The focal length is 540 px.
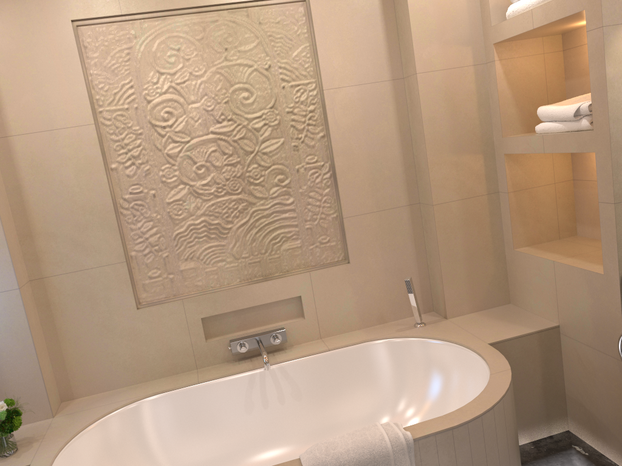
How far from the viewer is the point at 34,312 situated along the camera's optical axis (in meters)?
2.41

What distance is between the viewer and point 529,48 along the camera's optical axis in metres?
2.60

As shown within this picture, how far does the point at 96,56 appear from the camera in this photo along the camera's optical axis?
2394 mm

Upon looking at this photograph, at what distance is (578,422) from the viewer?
2.49m

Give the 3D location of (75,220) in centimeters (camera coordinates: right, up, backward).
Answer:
(-107, 6, -244)

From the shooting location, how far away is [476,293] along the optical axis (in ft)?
9.17

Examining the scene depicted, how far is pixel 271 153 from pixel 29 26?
117 cm

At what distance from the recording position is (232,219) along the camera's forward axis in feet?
8.64

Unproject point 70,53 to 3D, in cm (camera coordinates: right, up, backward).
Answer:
(-105, 78, -235)

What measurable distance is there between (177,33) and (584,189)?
6.90 ft

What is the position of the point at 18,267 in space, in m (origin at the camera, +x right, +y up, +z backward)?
(-1.26, -0.15, -2.33)

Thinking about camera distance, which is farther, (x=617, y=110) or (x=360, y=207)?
(x=360, y=207)

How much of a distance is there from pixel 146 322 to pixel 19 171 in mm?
880

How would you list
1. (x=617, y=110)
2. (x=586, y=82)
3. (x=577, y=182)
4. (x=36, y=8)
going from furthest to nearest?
1. (x=577, y=182)
2. (x=586, y=82)
3. (x=36, y=8)
4. (x=617, y=110)

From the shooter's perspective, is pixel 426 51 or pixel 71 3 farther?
pixel 426 51

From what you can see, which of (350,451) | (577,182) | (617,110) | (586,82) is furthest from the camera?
(577,182)

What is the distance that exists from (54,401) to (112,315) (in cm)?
45

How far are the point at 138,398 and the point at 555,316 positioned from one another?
6.39 feet

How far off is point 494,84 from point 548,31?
320 mm

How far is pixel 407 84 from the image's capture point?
2678 millimetres

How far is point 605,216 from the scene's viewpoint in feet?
6.79

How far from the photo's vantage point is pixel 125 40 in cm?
241

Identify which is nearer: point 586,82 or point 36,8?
point 36,8
